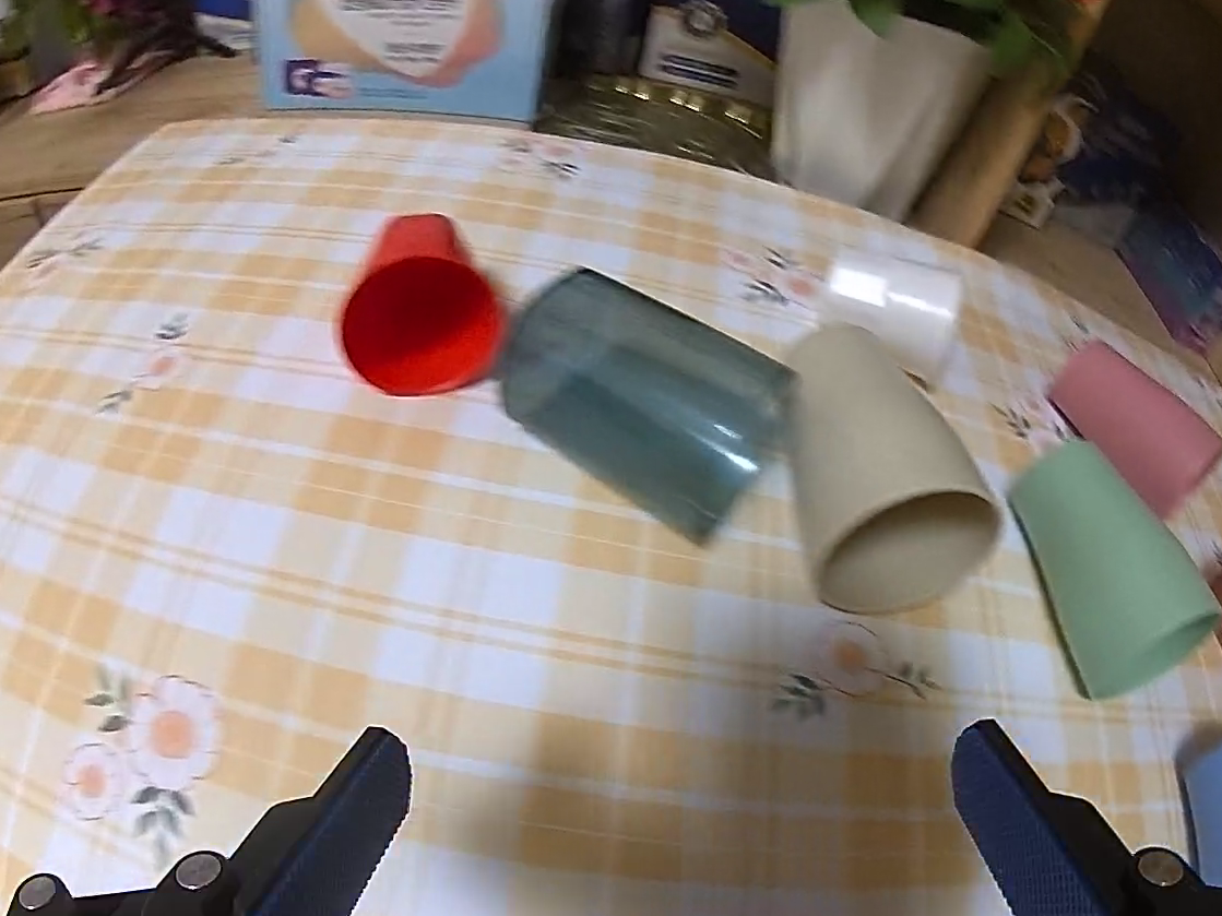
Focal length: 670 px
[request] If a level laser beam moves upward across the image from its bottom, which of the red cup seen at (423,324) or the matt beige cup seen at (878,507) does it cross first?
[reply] the matt beige cup
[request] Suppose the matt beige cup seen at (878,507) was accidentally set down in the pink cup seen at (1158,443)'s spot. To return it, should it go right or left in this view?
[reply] left
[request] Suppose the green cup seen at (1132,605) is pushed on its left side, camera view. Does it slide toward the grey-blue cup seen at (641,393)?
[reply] no
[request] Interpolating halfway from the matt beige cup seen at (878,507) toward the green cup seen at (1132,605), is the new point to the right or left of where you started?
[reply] right
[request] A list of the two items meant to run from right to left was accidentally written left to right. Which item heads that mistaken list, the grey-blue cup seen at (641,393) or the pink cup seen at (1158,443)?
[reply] the grey-blue cup
